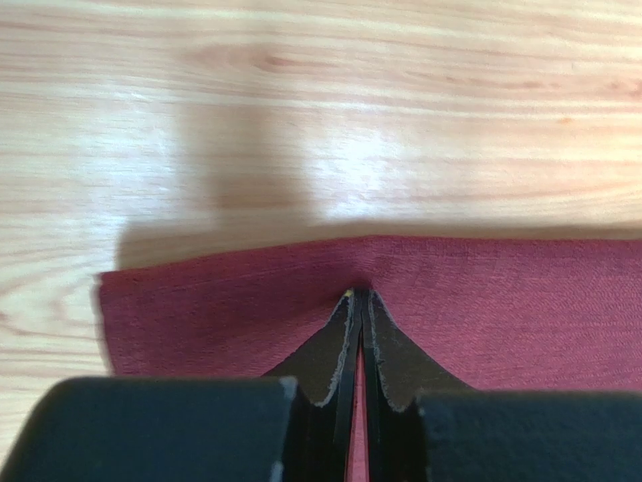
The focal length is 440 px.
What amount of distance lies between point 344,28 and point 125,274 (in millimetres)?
94

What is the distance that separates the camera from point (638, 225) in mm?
166

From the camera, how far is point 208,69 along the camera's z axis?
0.118 metres

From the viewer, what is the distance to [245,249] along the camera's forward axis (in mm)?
139

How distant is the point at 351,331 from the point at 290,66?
0.073 m

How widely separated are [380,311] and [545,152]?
0.084 m

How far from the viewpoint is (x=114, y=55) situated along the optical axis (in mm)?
113

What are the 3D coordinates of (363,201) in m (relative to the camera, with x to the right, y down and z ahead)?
(0.014, -0.013, 0.140)

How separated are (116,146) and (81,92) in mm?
15

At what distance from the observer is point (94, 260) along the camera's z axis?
0.132 m

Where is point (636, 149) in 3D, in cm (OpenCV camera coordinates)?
(11.9, -3.5, 15.2)

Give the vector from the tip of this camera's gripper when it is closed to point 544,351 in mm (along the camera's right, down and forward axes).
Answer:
(79, 25, 22)

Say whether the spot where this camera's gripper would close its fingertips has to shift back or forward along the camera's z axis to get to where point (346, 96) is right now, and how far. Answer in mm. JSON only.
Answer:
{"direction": "back", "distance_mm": 22}

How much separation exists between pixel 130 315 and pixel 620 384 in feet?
0.663

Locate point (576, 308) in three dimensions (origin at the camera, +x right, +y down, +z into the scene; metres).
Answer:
(0.102, 0.027, 0.164)

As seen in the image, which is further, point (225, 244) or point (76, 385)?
point (225, 244)

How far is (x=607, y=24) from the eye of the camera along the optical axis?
13.1 cm

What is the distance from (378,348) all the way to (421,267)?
0.062 metres

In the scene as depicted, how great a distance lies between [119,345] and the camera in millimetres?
141

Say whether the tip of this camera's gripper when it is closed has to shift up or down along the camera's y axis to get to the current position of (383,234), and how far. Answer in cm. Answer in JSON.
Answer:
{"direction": "up", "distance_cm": 2.3}

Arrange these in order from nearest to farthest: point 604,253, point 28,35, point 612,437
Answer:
point 612,437 < point 28,35 < point 604,253

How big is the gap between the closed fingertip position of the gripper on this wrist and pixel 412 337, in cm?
3.0

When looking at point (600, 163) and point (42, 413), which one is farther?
point (600, 163)

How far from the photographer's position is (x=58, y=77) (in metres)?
0.113

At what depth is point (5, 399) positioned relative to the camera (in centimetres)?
14.4

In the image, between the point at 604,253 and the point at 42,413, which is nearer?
the point at 42,413

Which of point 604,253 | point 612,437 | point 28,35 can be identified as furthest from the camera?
point 604,253
